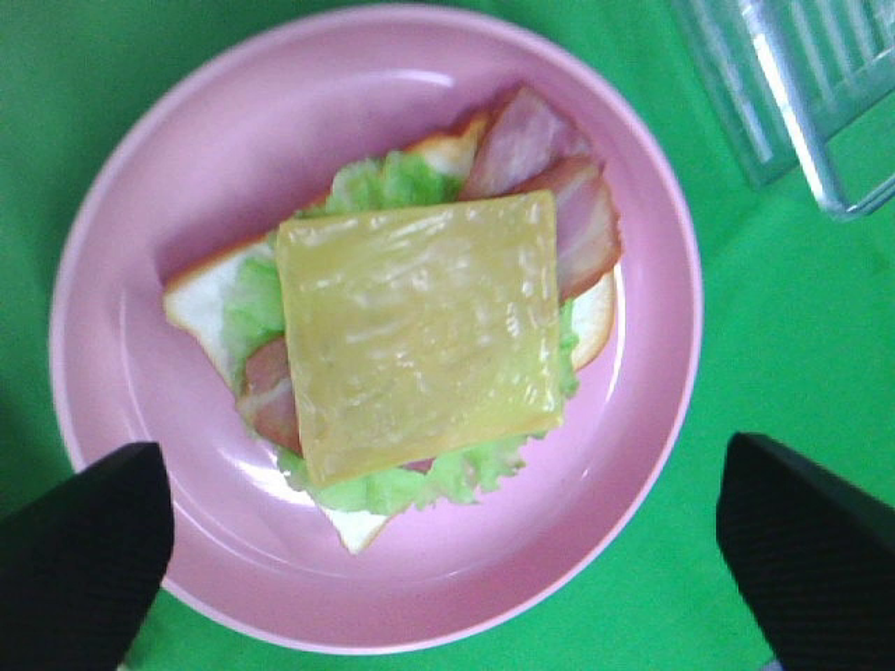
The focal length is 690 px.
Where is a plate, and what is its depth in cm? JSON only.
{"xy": [330, 90], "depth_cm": 21.3}
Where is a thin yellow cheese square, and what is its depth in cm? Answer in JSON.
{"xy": [421, 308], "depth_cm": 21.5}
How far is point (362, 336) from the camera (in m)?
0.21
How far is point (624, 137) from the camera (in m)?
0.22
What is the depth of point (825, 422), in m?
0.31
